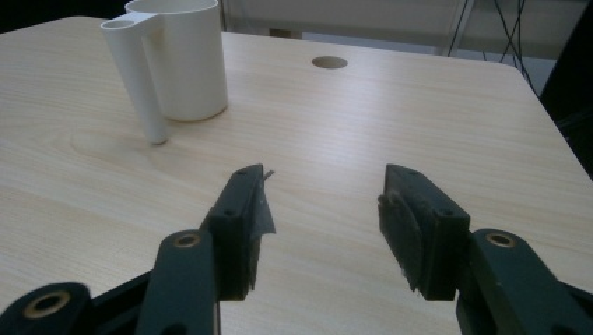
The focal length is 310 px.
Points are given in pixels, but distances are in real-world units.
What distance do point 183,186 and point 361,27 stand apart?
1531 mm

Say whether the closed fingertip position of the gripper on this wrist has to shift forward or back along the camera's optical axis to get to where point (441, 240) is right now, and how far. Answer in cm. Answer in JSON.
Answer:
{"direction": "back", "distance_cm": 4.2}

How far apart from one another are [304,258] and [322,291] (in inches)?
0.87

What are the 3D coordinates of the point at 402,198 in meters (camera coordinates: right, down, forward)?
(0.031, 0.009, 0.088)

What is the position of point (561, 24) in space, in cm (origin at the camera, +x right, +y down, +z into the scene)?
(107.8, -58.1, 122.8)

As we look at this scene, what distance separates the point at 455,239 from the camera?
0.070 metres

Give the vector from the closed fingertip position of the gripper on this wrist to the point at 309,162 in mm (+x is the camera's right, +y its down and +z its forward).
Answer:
(2, -10, 137)

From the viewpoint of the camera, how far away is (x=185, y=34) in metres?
0.240

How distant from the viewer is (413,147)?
0.880 ft

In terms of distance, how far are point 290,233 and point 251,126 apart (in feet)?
0.436

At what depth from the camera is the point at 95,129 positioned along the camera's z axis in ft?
0.929

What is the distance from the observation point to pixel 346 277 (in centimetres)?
17.0

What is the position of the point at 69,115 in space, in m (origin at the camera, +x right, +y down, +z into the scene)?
(-0.227, -0.052, 0.301)

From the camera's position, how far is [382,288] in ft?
0.542

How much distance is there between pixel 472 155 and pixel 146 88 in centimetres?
27.1

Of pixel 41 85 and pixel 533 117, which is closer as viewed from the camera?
pixel 533 117

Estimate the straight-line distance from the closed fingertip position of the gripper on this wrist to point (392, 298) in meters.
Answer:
0.091

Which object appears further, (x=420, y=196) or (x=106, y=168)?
(x=106, y=168)

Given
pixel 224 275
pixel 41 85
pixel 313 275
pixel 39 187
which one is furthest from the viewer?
pixel 41 85

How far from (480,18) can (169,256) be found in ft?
5.445

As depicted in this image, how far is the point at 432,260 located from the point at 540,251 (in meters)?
0.165

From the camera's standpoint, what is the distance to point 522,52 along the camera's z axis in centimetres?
132.4

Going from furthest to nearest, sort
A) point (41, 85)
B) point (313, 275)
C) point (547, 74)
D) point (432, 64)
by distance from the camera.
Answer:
point (547, 74) > point (432, 64) > point (41, 85) > point (313, 275)

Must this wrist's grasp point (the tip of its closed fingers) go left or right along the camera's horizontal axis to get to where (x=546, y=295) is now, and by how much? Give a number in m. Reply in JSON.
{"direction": "right", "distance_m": 0.034}

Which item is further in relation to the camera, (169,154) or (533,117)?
(533,117)

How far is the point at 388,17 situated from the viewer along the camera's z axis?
4.792ft

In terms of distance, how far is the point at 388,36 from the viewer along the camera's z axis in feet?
4.964
